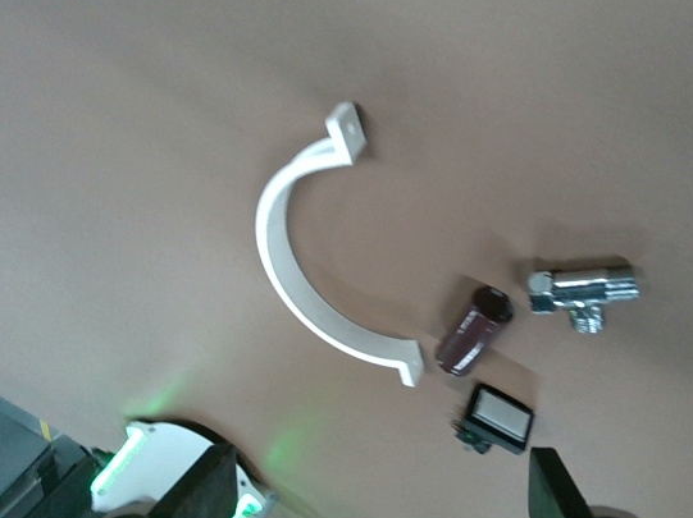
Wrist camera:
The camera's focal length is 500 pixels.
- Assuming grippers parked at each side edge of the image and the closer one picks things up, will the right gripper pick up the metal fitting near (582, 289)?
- Yes
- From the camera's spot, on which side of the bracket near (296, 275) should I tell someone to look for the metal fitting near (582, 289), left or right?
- Right
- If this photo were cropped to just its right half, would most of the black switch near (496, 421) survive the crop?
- Yes
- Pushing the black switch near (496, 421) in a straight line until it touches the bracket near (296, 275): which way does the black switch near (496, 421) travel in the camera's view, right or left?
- Left
